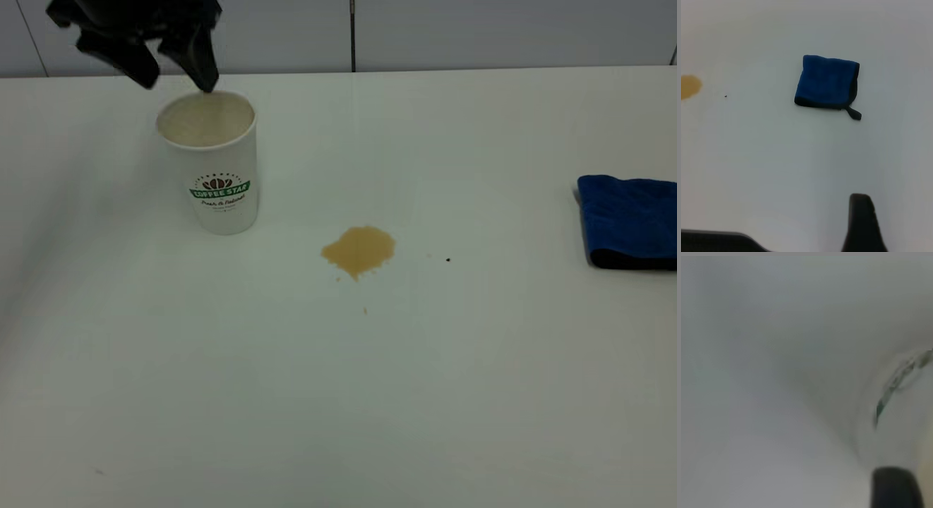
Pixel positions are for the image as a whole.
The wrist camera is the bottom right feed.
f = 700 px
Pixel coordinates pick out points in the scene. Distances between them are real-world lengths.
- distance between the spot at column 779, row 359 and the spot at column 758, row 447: 1.4 inches
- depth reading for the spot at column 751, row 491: 10.9 inches
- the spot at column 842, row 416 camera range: 11.0 inches
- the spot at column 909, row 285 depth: 10.9 inches
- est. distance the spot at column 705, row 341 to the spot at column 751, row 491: 2.4 inches
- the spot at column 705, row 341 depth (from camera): 10.5 inches
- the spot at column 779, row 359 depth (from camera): 10.7 inches
